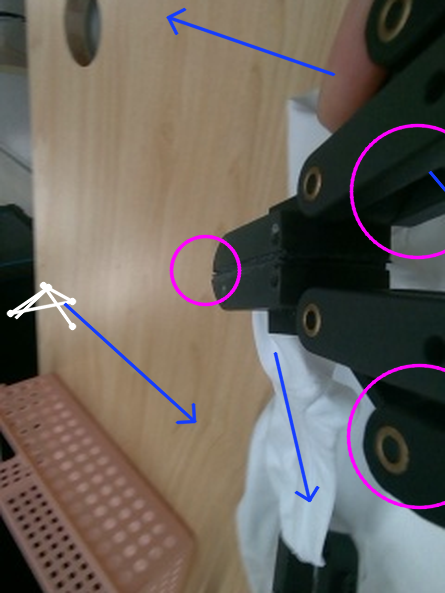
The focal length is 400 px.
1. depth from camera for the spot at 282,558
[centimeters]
22.0
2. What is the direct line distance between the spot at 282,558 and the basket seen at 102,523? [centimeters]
19.4
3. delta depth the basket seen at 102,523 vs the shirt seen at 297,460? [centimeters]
14.1
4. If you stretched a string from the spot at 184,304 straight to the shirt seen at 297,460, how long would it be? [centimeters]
13.0
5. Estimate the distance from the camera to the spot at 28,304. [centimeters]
131.7
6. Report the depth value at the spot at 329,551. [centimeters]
20.2
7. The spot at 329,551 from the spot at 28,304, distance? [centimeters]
131.6
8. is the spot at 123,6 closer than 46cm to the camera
yes
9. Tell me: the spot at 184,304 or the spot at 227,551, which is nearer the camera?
spot at 184,304
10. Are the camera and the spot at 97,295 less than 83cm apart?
yes
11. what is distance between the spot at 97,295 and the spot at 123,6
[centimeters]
21.9
